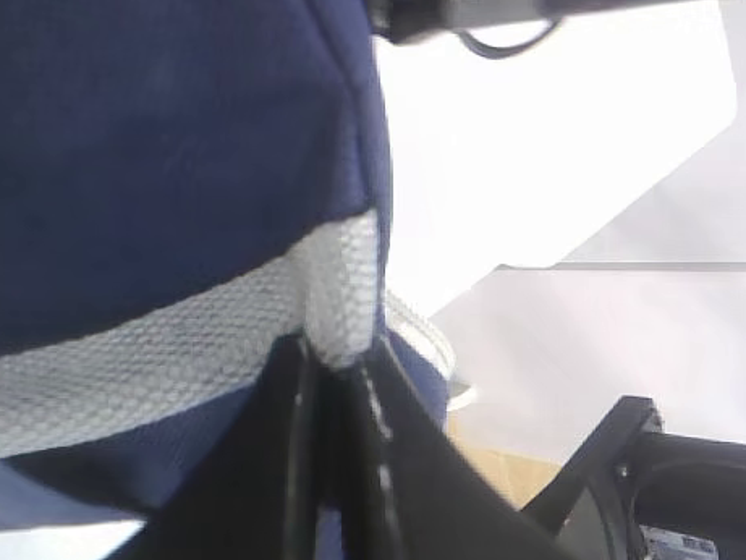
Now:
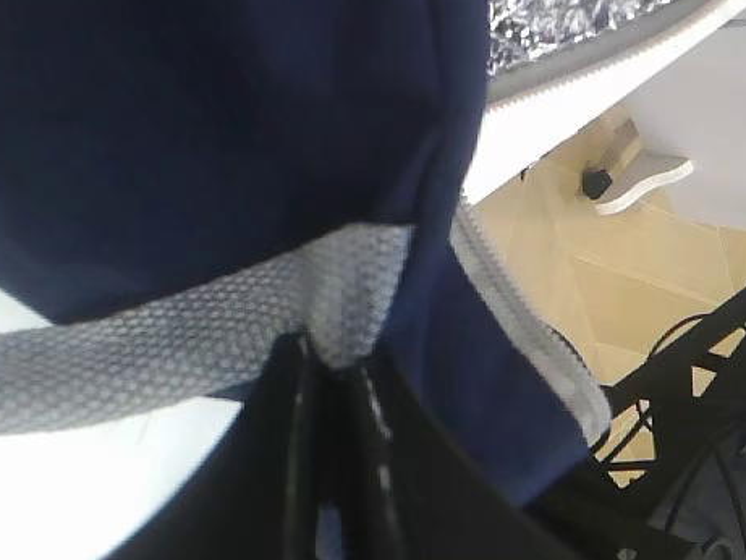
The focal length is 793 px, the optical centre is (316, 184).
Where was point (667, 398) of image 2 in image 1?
out of view
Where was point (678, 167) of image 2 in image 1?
[464, 393]
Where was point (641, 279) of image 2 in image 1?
hidden
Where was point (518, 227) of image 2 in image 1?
hidden
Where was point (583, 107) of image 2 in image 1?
hidden
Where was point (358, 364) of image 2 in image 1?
on the gripper
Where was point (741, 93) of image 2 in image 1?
[513, 327]
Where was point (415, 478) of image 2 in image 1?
on the gripper
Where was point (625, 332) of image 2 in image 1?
out of view
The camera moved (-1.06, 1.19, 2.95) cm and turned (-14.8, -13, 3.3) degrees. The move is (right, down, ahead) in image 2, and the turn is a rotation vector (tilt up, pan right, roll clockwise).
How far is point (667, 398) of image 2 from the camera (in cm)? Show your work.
Match in image 1: out of view, so can't triangulate
Depth: about 56.9 cm
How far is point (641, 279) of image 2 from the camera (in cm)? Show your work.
Match in image 1: hidden, so can't triangulate
Depth: about 155.1 cm
